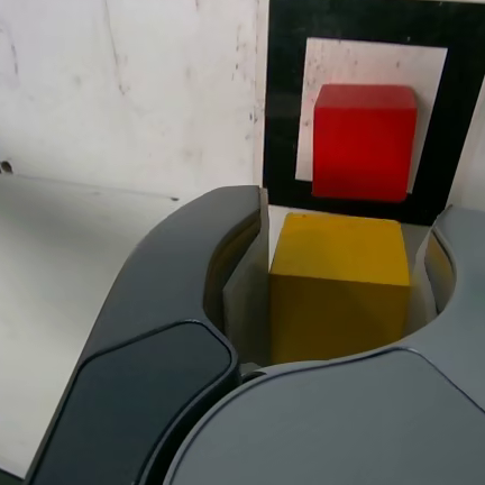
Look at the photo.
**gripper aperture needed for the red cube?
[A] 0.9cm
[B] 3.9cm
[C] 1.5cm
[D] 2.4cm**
B

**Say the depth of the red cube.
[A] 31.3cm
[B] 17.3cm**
B

